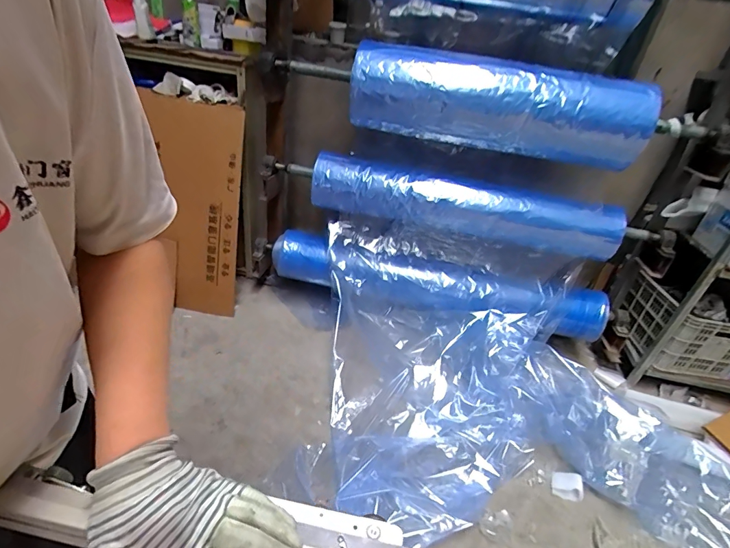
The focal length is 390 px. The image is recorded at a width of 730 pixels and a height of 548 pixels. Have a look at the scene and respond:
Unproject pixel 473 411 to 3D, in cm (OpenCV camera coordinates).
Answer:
(42.0, 52.9, 151.7)

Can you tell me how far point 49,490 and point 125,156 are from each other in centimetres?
27.5

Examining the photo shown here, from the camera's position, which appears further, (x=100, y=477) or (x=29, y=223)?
(x=100, y=477)

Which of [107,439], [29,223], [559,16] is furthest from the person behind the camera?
[559,16]

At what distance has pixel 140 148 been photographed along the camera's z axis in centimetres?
29.7

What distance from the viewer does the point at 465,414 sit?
151.8 centimetres

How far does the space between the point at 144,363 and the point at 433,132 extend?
132.9 cm

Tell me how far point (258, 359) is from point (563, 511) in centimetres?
123.7

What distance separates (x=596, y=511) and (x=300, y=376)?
43.92 inches

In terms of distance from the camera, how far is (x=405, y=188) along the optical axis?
1.529 metres

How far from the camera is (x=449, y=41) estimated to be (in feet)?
5.110

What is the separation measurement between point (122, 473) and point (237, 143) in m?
1.534

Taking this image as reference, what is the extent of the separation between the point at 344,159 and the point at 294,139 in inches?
24.40

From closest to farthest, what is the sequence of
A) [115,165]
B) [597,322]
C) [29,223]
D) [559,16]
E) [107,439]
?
[29,223], [115,165], [107,439], [559,16], [597,322]

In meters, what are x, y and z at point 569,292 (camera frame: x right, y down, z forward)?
(0.945, 0.087, 1.811)

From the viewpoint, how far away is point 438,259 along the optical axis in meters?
1.755

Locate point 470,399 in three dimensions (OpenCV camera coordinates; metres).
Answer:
(0.416, 0.494, 1.550)

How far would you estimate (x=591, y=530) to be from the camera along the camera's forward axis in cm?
122.8

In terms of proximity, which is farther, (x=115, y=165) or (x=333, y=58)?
(x=333, y=58)

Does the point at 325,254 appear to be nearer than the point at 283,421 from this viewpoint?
No

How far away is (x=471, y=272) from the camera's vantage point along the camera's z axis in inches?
68.60

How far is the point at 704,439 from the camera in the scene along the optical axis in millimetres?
1534

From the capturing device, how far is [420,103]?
1347 millimetres
